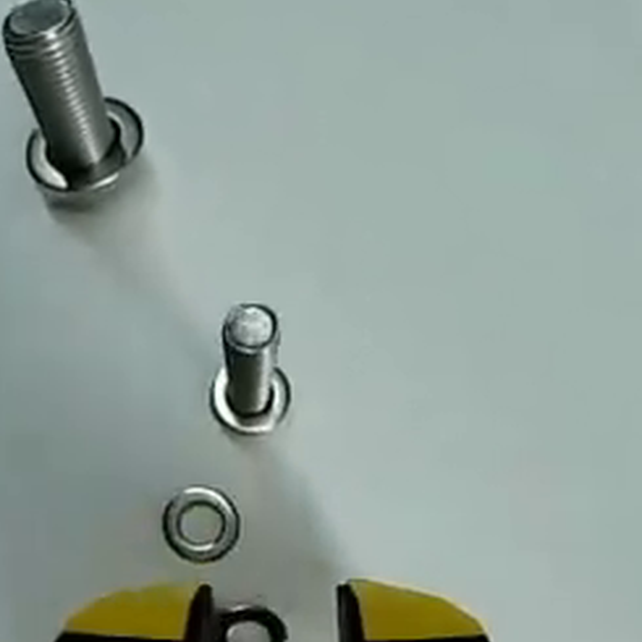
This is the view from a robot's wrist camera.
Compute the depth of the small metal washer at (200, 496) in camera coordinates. It's 5.4 inches away.
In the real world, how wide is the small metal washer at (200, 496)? Just about 0.8 inches.
